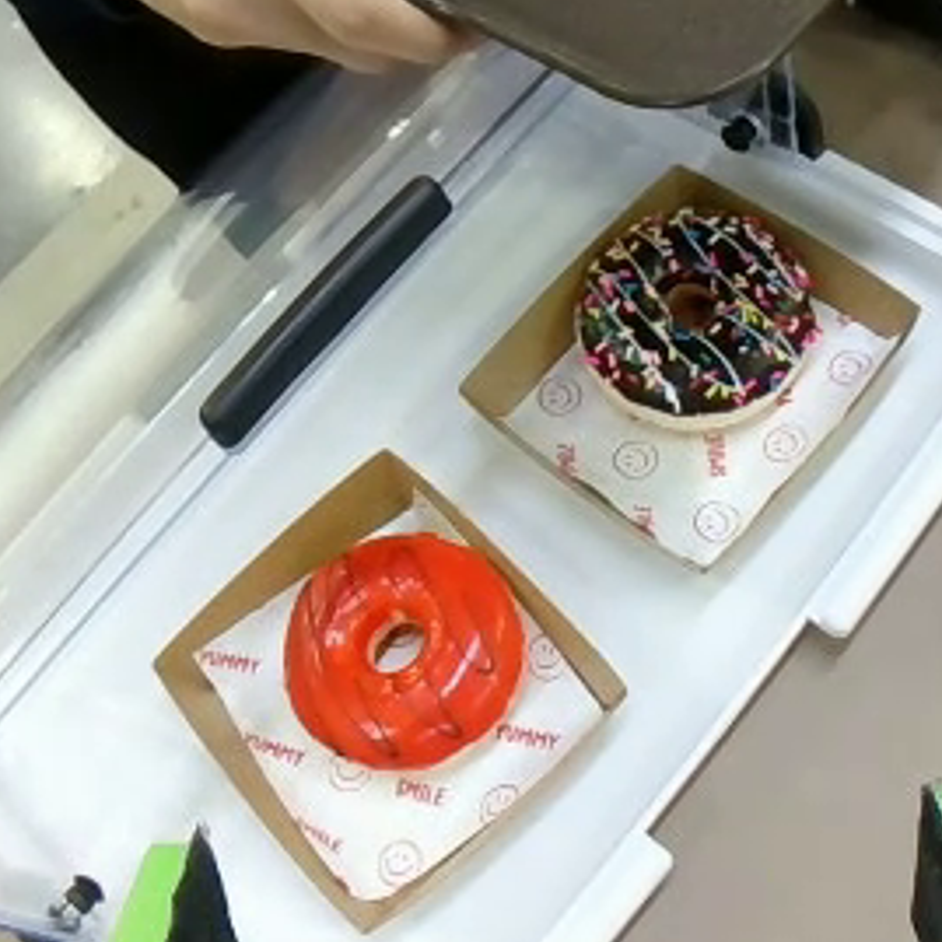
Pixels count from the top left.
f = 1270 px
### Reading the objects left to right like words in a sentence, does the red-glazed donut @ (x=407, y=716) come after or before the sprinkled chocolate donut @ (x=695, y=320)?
before

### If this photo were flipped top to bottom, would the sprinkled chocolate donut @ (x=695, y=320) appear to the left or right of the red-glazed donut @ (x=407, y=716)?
right

